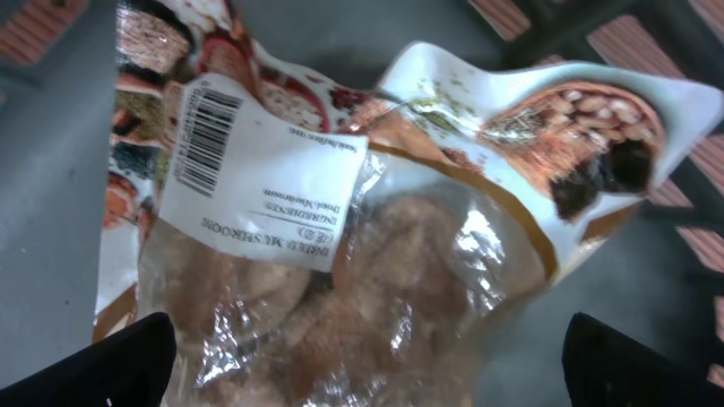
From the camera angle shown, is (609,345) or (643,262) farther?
(643,262)

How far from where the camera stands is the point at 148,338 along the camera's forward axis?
84mm

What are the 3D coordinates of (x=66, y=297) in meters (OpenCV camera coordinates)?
(-0.115, 0.036, 0.141)

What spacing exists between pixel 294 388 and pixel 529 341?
0.286ft

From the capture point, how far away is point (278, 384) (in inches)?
4.66

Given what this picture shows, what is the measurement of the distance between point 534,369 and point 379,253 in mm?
77

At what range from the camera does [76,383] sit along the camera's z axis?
0.211 feet

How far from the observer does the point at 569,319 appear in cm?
13.6

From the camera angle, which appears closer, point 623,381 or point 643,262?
point 623,381

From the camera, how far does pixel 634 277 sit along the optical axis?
12.9cm

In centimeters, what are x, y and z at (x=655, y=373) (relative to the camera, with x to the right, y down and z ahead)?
(5.2, 3.0, 6.5)

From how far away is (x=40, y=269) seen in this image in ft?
0.46

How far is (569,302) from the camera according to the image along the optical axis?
134mm

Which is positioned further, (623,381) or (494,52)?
(494,52)

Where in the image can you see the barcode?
(205, 136)

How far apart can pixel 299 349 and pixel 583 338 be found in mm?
81

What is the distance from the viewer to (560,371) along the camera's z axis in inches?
3.47

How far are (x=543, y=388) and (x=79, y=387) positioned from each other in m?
0.15
